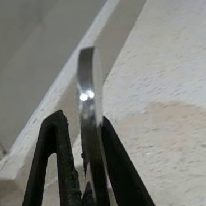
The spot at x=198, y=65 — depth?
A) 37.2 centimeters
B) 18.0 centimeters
A
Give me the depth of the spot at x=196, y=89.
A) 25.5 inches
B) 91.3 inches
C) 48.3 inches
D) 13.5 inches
D
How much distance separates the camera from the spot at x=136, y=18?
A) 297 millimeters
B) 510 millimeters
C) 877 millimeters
B
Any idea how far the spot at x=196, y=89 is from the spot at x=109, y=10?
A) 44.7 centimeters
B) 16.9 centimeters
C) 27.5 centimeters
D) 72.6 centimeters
B
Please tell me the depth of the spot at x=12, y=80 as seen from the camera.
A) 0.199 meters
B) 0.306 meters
B
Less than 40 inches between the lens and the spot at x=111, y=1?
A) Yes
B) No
A
